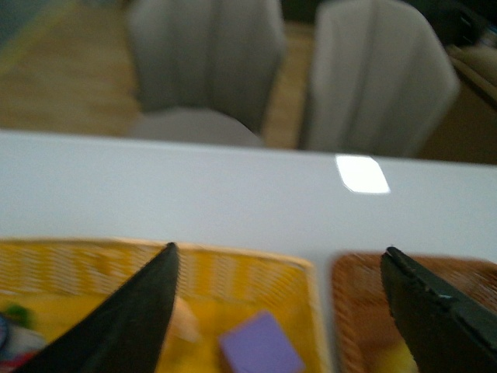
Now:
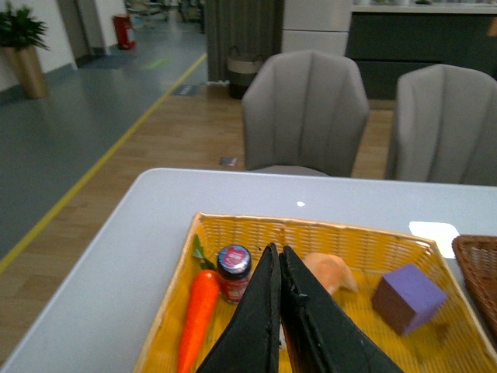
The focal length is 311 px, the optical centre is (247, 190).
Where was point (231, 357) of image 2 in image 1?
on the gripper
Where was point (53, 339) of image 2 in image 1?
out of view
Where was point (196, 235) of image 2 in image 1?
out of view
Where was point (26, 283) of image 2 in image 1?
out of view
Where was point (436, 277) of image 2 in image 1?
[302, 319]
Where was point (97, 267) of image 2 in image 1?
out of view
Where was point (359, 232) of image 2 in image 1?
[211, 255]
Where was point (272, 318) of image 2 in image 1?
on the gripper
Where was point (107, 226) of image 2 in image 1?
out of view
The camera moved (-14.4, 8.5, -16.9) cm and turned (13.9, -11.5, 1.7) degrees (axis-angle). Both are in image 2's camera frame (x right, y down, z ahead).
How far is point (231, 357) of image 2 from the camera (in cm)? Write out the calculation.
In image 1: it moves with the camera, so can't triangulate
Estimated depth ≈ 5.8 cm
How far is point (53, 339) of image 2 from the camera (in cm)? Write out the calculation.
In image 1: out of view, so can't triangulate
Estimated depth ≈ 41.6 cm
